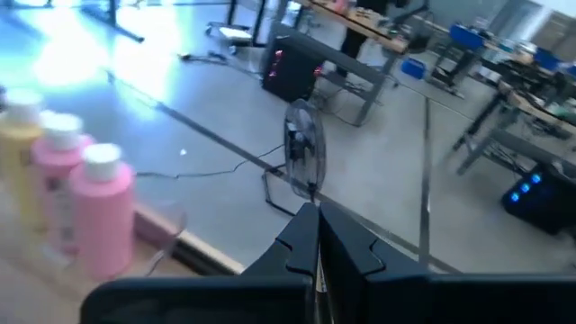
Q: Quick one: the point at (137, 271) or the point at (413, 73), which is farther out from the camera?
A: the point at (413, 73)
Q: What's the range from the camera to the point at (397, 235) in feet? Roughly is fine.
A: roughly 6 ft
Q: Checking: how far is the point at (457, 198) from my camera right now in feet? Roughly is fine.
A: roughly 8 ft
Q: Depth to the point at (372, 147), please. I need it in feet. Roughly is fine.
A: roughly 9 ft
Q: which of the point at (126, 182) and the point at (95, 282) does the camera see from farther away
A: the point at (95, 282)
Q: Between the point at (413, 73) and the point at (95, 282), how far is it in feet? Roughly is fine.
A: roughly 19 ft
